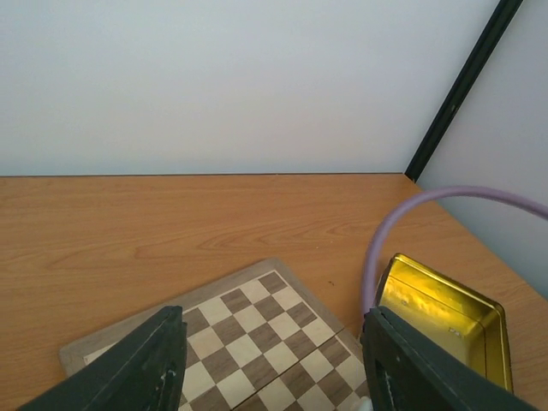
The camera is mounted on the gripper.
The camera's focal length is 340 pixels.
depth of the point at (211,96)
about 0.600 m

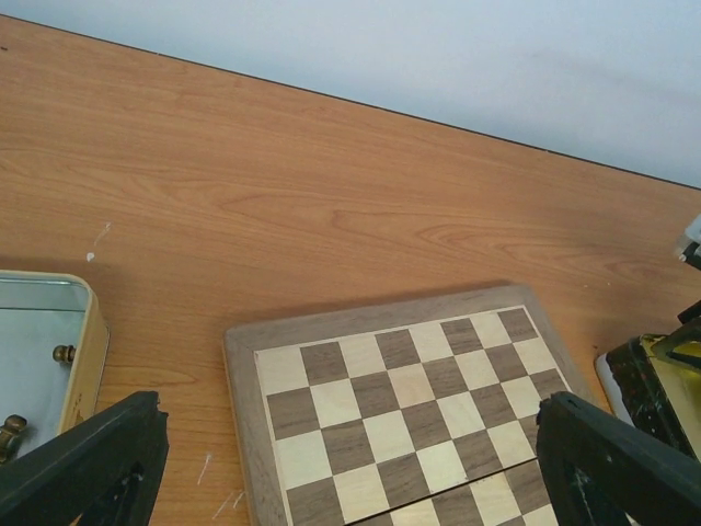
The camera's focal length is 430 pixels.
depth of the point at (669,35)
about 0.490 m

